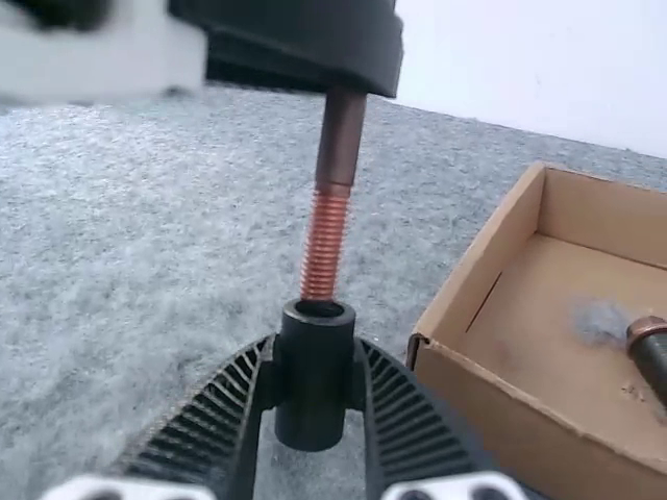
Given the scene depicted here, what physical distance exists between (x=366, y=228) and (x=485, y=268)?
0.09 m

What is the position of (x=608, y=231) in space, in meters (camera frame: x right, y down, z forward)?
(0.138, -0.007, 0.234)

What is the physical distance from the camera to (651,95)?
1.078ft

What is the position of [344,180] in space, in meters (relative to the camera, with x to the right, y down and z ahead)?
(0.004, -0.015, 0.109)

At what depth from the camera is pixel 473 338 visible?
19.7 cm

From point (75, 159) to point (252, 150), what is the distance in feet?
0.43

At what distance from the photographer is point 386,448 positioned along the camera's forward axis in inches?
3.28

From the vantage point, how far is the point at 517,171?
1.048 ft

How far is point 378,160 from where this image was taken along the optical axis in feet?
1.10

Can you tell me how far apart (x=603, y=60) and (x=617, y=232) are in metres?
0.17

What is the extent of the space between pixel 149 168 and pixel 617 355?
0.30 metres

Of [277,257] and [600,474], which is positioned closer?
[600,474]

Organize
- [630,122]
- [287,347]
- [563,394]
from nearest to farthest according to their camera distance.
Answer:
1. [287,347]
2. [563,394]
3. [630,122]

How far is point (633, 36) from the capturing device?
12.60 inches

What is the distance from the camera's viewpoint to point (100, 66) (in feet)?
0.18

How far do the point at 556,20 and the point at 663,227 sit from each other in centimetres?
19.7

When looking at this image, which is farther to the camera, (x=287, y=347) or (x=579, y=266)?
(x=579, y=266)

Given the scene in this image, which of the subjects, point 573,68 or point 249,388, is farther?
point 573,68

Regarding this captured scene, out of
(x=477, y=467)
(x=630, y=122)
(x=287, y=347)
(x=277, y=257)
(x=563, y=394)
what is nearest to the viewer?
(x=477, y=467)

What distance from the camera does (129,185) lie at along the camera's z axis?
0.32m

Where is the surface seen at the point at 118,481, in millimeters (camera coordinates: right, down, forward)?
(-31, 35, 70)

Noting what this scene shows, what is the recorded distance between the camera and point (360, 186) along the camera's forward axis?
0.30 meters

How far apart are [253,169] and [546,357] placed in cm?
22.0
